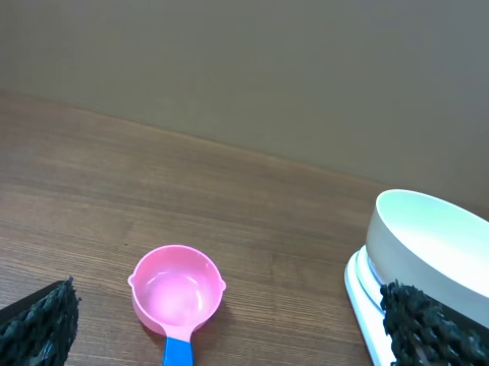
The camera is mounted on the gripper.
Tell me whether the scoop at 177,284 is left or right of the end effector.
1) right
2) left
2) left

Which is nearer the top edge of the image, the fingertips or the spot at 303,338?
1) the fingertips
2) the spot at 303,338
1) the fingertips

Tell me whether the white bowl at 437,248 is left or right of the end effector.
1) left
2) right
2) right

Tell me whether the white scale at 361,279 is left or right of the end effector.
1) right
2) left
1) right

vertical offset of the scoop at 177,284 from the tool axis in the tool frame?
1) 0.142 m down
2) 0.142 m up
1) 0.142 m down

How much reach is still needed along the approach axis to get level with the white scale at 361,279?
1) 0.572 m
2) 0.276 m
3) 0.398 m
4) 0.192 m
4) 0.192 m

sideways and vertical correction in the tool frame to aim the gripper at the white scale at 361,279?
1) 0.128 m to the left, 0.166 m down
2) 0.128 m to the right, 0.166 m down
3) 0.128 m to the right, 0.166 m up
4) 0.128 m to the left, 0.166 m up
2) 0.128 m to the right, 0.166 m down

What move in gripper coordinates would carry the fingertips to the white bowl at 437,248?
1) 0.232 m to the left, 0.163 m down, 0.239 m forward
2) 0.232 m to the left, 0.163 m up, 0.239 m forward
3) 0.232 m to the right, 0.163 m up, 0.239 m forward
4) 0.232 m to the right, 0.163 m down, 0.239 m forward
4) 0.232 m to the right, 0.163 m down, 0.239 m forward

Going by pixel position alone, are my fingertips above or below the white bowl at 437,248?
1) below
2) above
1) below

